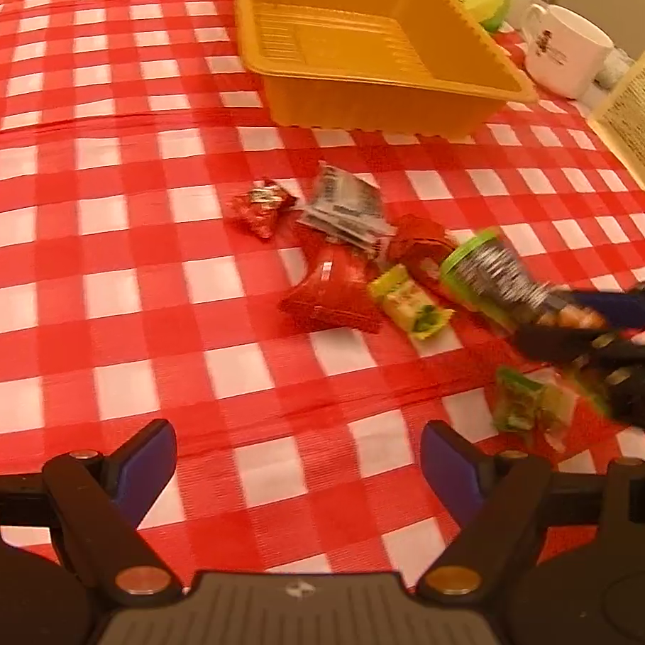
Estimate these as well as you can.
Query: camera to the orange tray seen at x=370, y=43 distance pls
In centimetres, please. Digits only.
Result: 47
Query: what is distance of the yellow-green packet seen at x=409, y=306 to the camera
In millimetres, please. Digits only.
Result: 286
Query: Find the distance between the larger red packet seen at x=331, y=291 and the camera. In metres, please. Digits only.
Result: 0.26
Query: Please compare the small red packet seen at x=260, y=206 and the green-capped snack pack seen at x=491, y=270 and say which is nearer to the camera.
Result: green-capped snack pack
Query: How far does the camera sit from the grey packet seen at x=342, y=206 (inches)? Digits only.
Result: 10
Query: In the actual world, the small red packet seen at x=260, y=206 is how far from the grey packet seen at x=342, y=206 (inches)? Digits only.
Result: 2
